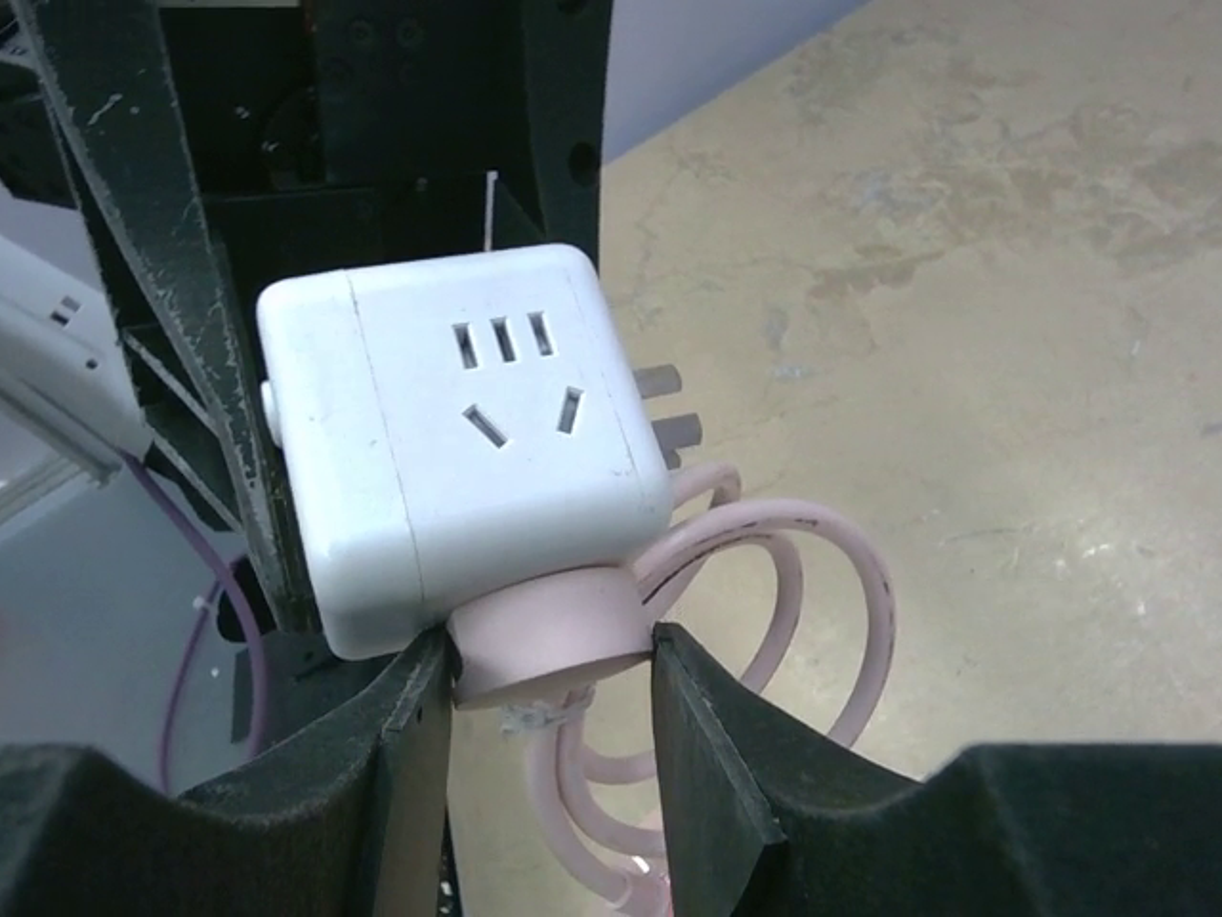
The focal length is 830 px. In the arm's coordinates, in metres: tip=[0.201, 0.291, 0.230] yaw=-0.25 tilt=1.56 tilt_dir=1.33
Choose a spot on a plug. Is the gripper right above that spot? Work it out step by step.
Plug: at (457, 415)
Where the gripper would land: (554, 616)
Offset right in the picture ≈ 0.005 m (as if seen from straight overhead; perspective puts the point's pixel left of the landing spot)
Offset up in the picture ≈ 0.010 m
Picture right, in the arm's axes = (cos(yaw), sin(yaw)) = (cos(-0.25), sin(-0.25)) = (0.969, -0.247)
Picture up, in the arm's axes = (-sin(yaw), cos(yaw)) = (0.247, 0.969)
Move = offset right × picture right + offset up × picture up = 0.005 × (0.969, -0.247) + 0.010 × (0.247, 0.969) = (0.007, 0.008) m
Goal = tip + move = (0.201, 0.291) + (0.007, 0.008) = (0.208, 0.299) m
Distance to move = √(0.007² + 0.008²) = 0.011 m
Lined up (within 0.02 m)? 0.011 < 0.02, so yes
